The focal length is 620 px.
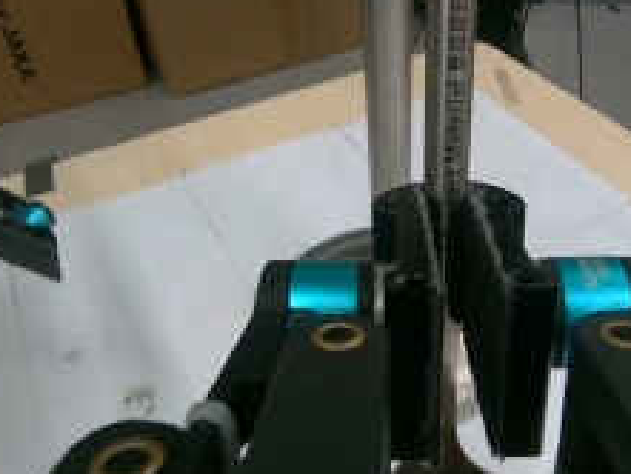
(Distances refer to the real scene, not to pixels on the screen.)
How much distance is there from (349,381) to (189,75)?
186.7cm

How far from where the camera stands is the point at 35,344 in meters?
0.363

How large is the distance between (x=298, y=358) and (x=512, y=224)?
0.043m

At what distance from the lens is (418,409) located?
8.2cm

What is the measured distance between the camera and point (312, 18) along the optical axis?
187.8 centimetres

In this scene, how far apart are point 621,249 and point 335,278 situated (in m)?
0.339

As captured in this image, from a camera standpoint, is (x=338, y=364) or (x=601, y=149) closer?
(x=338, y=364)

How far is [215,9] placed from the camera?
1.740 metres

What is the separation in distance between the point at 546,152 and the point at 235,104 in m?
1.447

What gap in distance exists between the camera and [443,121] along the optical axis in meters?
0.096

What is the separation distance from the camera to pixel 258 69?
191.0 centimetres

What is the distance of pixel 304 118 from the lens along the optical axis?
0.543 m

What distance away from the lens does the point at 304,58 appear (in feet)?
6.391

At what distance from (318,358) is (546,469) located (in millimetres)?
251

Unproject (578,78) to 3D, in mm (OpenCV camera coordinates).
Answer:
(785, -474, 1767)

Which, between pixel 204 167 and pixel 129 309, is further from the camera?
pixel 204 167

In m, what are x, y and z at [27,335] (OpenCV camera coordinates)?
(-0.160, 0.055, 0.368)

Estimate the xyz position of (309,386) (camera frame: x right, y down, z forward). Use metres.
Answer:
(0.000, 0.015, 0.062)

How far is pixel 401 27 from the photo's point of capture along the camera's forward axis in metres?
0.246

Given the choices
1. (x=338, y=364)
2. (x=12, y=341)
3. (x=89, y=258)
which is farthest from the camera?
(x=89, y=258)

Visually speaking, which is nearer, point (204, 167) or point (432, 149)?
point (432, 149)

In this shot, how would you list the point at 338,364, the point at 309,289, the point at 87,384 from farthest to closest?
the point at 87,384 > the point at 309,289 > the point at 338,364

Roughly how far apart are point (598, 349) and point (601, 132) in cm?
48.0
